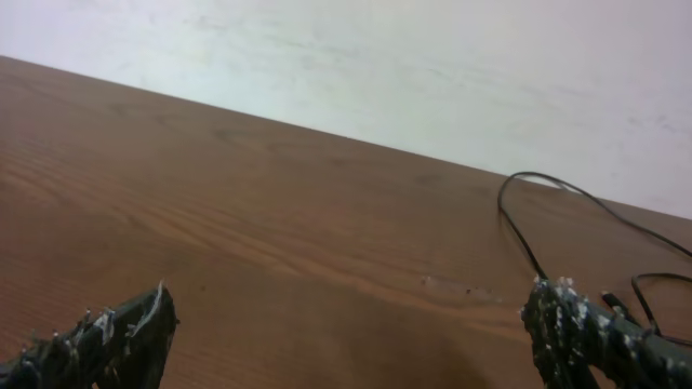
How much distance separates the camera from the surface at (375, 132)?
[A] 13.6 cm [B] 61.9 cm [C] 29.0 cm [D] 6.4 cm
[B]
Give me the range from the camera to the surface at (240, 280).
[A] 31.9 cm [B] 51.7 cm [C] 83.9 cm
[A]
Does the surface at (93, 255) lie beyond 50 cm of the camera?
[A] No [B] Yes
[A]
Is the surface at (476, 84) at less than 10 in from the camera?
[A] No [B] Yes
[A]
